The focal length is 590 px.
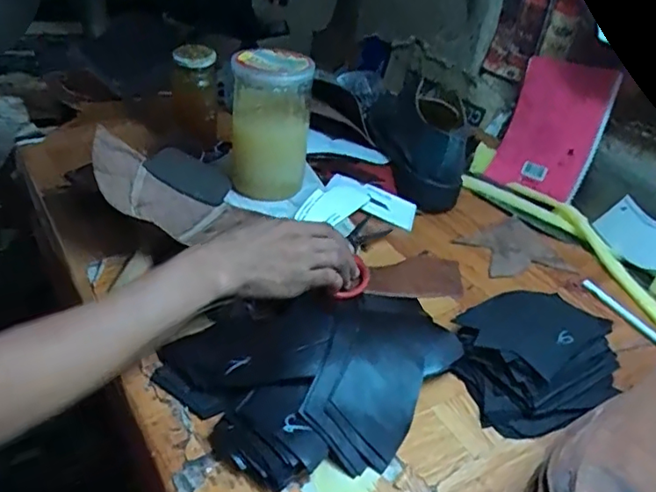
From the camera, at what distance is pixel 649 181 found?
808mm

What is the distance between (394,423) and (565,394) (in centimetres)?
15.9

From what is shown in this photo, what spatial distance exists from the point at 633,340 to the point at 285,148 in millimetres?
452

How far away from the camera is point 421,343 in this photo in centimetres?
55.9

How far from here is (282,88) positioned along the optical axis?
67.6 cm

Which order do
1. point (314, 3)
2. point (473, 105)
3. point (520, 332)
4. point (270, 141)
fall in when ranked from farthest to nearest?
point (314, 3) → point (473, 105) → point (270, 141) → point (520, 332)

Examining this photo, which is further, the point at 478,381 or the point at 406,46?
the point at 406,46

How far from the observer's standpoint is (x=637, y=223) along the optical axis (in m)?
0.764

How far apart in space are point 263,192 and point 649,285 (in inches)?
19.26

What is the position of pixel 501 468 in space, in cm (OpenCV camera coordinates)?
(13.7, 17.7, 46.9)

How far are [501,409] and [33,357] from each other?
38.1cm

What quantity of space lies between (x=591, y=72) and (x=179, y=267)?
686 mm

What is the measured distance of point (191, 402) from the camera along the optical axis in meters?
0.490

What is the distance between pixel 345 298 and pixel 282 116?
250 millimetres

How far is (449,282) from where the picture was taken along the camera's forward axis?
2.217ft

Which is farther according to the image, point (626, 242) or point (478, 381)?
point (626, 242)

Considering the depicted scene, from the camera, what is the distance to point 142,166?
0.692 metres

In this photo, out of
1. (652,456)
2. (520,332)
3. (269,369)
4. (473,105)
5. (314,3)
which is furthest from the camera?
(314,3)

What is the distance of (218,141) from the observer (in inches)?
35.01

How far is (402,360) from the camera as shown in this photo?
1.746 feet

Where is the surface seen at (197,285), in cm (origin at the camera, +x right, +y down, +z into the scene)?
(-11.7, 3.6, 52.6)

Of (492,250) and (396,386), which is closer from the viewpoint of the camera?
(396,386)

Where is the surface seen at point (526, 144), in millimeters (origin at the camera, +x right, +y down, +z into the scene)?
(313, -160, 932)
